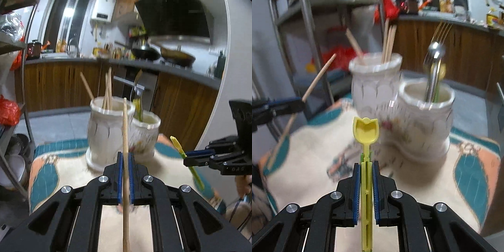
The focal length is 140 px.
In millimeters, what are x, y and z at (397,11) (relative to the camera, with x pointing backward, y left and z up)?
(-1127, -223, 1165)

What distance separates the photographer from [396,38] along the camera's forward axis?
1.457 m

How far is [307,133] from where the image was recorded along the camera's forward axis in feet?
1.058

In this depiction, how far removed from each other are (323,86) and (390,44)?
1.480ft

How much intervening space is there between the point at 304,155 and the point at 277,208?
0.126 metres

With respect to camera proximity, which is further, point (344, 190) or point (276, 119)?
point (276, 119)

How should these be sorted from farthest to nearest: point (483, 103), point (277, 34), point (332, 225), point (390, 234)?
1. point (483, 103)
2. point (277, 34)
3. point (390, 234)
4. point (332, 225)

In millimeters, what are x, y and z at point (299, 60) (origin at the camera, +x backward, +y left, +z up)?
(-747, 488, 420)

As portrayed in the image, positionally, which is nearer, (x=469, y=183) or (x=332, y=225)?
(x=332, y=225)

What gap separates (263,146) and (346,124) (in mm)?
655

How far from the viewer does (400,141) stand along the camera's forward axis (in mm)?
235

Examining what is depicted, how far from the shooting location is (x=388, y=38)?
212mm

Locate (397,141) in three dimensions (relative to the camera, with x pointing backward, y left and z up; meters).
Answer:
(-0.246, -0.033, -0.026)

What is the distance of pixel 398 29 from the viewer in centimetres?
136.2

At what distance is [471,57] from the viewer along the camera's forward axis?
1.129 m

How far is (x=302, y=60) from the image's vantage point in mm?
771

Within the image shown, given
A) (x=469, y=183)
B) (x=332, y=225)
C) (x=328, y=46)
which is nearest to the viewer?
(x=332, y=225)

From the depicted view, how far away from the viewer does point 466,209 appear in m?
0.161

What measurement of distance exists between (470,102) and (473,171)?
1352 millimetres

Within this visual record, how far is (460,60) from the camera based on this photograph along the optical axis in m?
1.222

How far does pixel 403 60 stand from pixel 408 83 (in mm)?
1596

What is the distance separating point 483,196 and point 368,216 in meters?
0.196

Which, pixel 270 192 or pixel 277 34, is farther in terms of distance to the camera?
pixel 277 34
